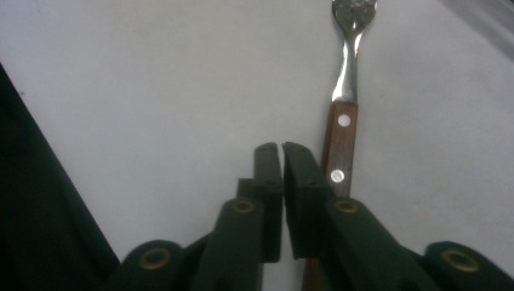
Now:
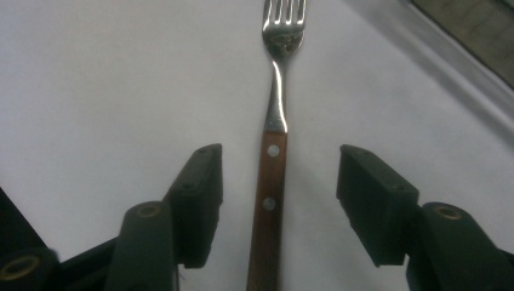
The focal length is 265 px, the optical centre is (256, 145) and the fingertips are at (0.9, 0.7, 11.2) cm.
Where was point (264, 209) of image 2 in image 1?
[332, 181]
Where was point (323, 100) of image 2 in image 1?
[394, 77]
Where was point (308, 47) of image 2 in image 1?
[379, 26]
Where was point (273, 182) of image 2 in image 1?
[343, 153]
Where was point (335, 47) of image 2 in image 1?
[408, 26]
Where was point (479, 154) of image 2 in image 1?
out of view
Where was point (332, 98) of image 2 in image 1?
[404, 76]
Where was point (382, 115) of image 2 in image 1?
[458, 97]
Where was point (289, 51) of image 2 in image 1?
[359, 27]
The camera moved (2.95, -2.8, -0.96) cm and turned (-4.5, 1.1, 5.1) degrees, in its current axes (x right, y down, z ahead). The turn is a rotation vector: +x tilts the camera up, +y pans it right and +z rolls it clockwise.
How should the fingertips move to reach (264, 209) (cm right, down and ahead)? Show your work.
Same point in image 1: (332, 181)
Lens distortion: small
With the camera's turn undone = (332, 181) rotated by (4.5, -1.1, -5.1) degrees = (328, 153)
Parallax in x = 328 - 264 = 64 px
Pixels from centre = 328 - 256 = 72 px
Depth = (focal length × move right - pixels from centre × move ahead) / parallax = (265 × 2.95 - 72 × (-0.96)) / 64 = (781.75 - (-69.12)) / 64 = 850.87 / 64 = 13.3 cm
Right of the camera = (x - centre x) × depth / focal length = (264 - 256) × 13.3 / 265 = 0.4 cm
Down from the camera = (y - centre y) × depth / focal length = (209 - 145) × 13.3 / 265 = 3.2 cm
Offset = (right, down, depth) - fingertips = (0.4, 3.2, 13.3) - (0.9, 0.7, 11.2) = (-0.5, 2.5, 2.1) cm
Between the fingers? no
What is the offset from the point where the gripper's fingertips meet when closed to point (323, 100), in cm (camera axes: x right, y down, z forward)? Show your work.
Same point in image 1: (394, 77)
Lens distortion: small
With the camera's turn undone = (394, 77) rotated by (4.5, -1.1, -5.1) degrees = (383, 43)
Parallax in x = 383 - 323 = 60 px
Pixels from centre = 383 - 256 = 127 px
Depth = (focal length × move right - pixels from centre × move ahead) / parallax = (265 × 2.95 - 127 × (-0.96)) / 60 = (781.75 - (-121.92)) / 60 = 903.67 / 60 = 15.1 cm
Right of the camera = (x - centre x) × depth / focal length = (323 - 256) × 15.1 / 265 = 3.8 cm
Down from the camera = (y - centre y) × depth / focal length = (100 - 145) × 15.1 / 265 = -2.6 cm
Offset = (right, down, depth) - fingertips = (3.8, -2.6, 15.1) - (0.9, 0.7, 11.2) = (2.9, -3.3, 3.9) cm
Between the fingers? no
